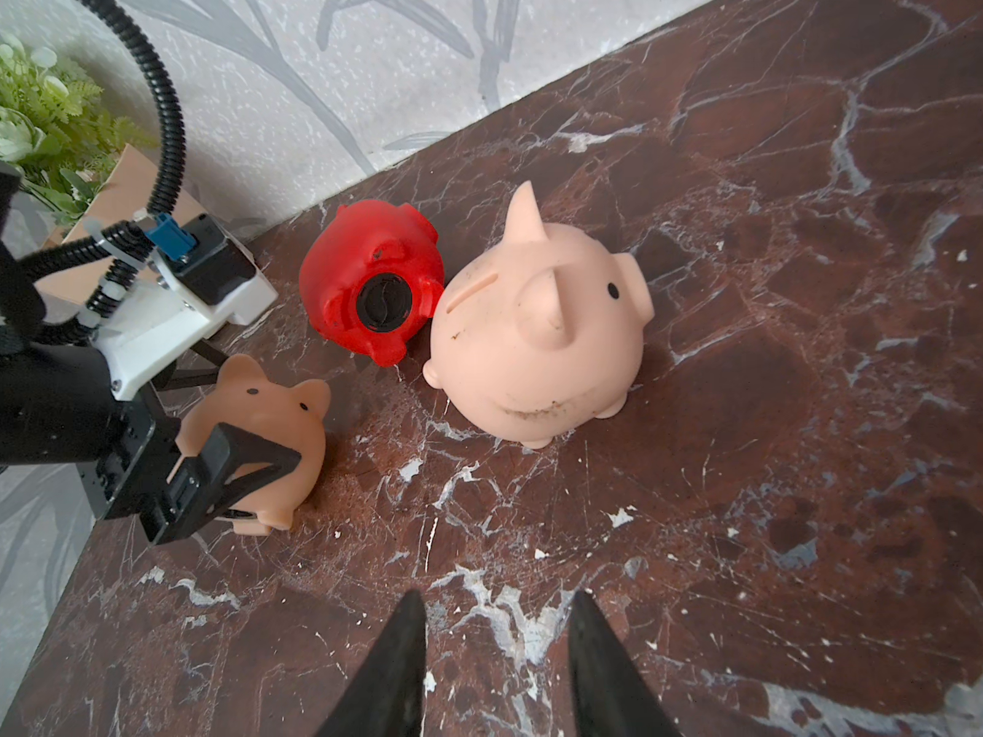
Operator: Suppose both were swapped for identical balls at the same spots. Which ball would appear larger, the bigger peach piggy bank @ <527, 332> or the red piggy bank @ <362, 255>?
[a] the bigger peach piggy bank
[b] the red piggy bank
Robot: a
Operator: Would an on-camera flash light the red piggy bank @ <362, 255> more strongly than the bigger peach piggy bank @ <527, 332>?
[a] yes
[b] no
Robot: b
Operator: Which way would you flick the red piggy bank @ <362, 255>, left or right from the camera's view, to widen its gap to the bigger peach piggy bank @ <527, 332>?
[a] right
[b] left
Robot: b
